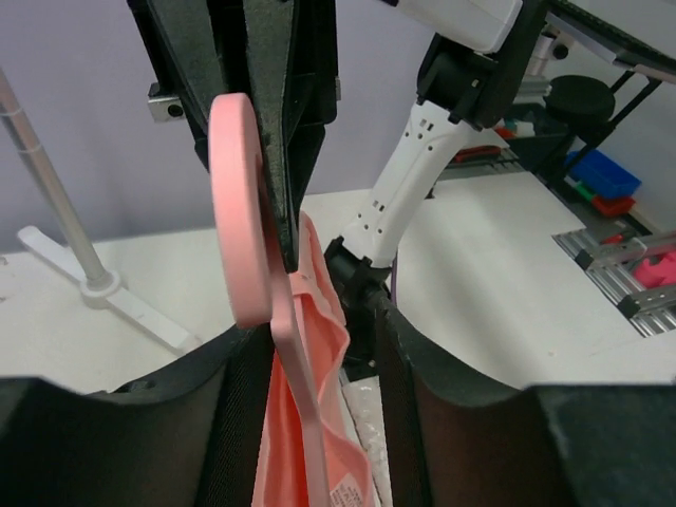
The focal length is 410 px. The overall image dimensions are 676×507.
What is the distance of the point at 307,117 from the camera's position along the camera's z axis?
168 millimetres

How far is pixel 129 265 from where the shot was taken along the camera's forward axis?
0.655 metres

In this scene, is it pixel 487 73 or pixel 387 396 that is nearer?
pixel 387 396

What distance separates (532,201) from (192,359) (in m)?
0.938

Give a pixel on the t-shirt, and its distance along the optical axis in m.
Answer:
(322, 317), 0.207 m

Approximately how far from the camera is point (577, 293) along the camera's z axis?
0.719 meters

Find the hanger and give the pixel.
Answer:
(238, 211)

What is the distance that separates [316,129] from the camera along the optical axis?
0.169 metres

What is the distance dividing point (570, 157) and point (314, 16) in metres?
2.057

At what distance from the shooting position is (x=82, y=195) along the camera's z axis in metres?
0.672

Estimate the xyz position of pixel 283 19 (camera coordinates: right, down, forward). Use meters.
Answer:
(-0.017, -0.068, 0.117)

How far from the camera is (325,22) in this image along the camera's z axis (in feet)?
0.492

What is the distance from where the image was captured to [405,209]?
462mm

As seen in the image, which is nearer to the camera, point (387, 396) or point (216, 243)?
point (387, 396)

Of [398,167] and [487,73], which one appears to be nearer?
[487,73]

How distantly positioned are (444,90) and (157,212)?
0.560 m

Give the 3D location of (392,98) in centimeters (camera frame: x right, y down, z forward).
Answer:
(8.3, -27.5, 71.4)

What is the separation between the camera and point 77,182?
2.147ft

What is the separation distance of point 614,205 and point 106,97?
7.666 ft
